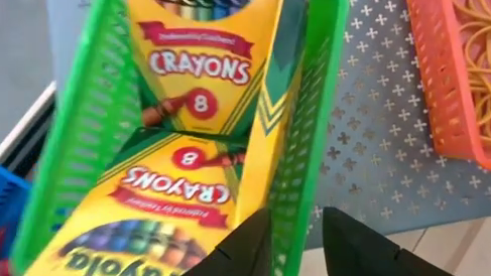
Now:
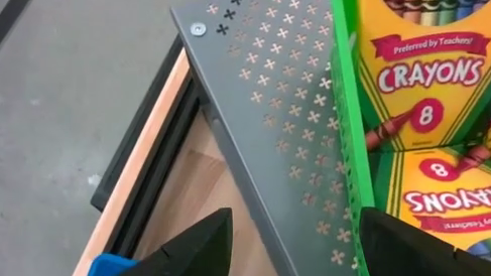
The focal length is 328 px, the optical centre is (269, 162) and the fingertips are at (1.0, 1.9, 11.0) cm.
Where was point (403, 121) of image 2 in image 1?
[179, 104]
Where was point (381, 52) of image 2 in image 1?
[149, 36]
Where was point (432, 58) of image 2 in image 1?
[197, 51]
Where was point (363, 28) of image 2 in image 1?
[130, 9]
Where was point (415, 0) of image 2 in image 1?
out of view
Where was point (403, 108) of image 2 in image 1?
[177, 92]
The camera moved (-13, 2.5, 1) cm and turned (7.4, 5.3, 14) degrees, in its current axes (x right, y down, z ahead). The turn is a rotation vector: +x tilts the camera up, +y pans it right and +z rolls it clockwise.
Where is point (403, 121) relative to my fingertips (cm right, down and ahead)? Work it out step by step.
Match in image 1: (179, 104)
Lens distortion: small
Without the rotation = (179, 104) rotated by (-7.4, -5.3, -14) degrees = (140, 173)
Shift in x = 140 − 403 = -263 px
Pixels from centre = 140 − 269 = -129 px
Depth = (focal length × move right − pixels from centre × move ahead) / shift = (328 × (-13) − (-129) × 1) / (-263) = (-4264 − (-129)) / (-263) = -4135 / (-263) = 15.7 cm
Right of the camera = (x − centre x) × depth / focal length = (403 − 269) × 15.7 / 328 = 6.4 cm
Down from the camera = (y − centre y) × depth / focal length = (121 − 162) × 15.7 / 328 = -2.0 cm
Offset = (right, down, depth) − fingertips = (6.4, -2.0, 15.7) − (1.0, 1.9, 11.0) = (5.4, -3.9, 4.7) cm
Between the fingers? no
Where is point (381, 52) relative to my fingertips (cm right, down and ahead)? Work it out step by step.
Match in image 1: (149, 36)
Lens distortion: small
Without the rotation = (149, 36) rotated by (-7.4, -5.3, -14) degrees = (96, 114)
Shift in x = 96 − 381 = -285 px
Pixels from centre = 96 − 269 = -173 px
Depth = (focal length × move right − pixels from centre × move ahead) / shift = (328 × (-13) − (-173) × 1) / (-285) = (-4264 − (-173)) / (-285) = -4091 / (-285) = 14.4 cm
Right of the camera = (x − centre x) × depth / focal length = (381 − 269) × 14.4 / 328 = 4.9 cm
Down from the camera = (y − centre y) × depth / focal length = (52 − 162) × 14.4 / 328 = -4.8 cm
Offset = (right, down, depth) − fingertips = (4.9, -4.8, 14.4) − (1.0, 1.9, 11.0) = (3.9, -6.7, 3.4) cm
Between the fingers? no
